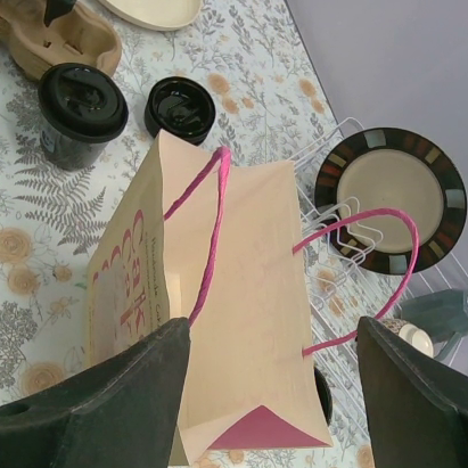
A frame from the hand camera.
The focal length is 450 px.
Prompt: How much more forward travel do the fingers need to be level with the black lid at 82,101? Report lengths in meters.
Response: 0.334

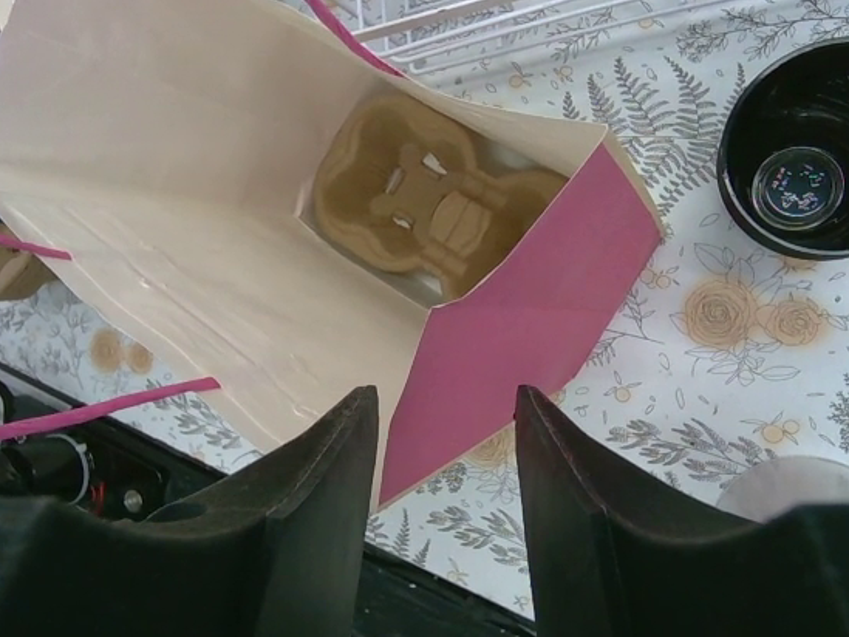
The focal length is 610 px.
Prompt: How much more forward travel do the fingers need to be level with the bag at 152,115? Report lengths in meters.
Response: 0.153

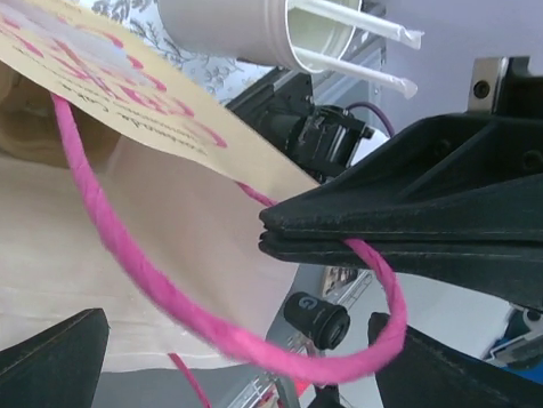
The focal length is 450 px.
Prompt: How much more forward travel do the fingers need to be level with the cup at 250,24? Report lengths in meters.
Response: 0.298

